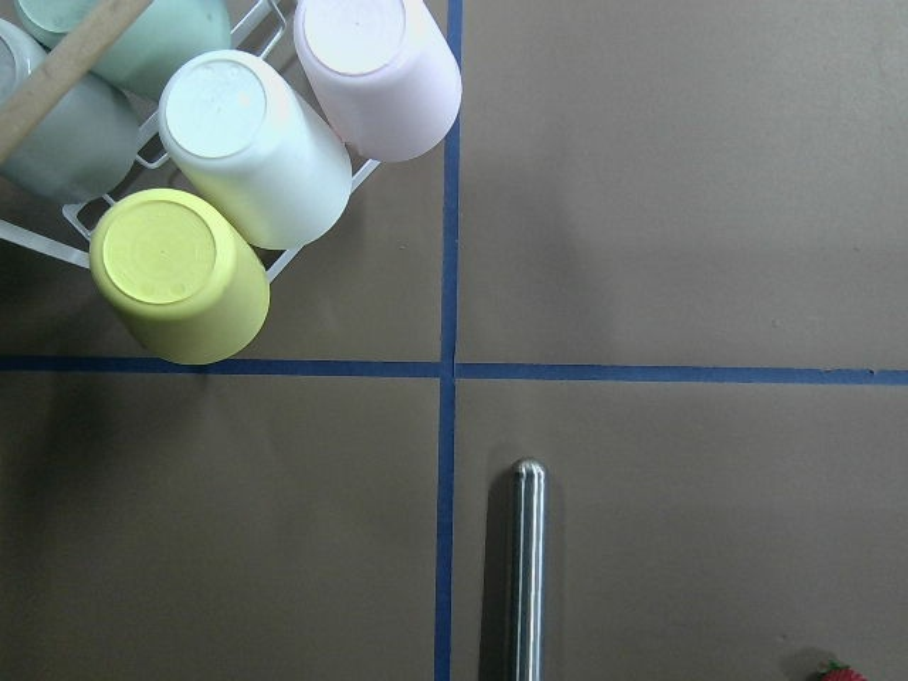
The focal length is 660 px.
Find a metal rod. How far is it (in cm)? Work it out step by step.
Location: (528, 507)
Endpoints: (510, 570), (544, 570)
Size in the image = 544 − 510 = 34 px
True size ≈ 2.0 cm
Distance from the camera = focal length × true size ÷ size in the image = 660 × 2.0 ÷ 34 = 38.8 cm
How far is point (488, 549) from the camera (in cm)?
40.5
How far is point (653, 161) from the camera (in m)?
0.425
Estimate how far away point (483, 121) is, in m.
0.431
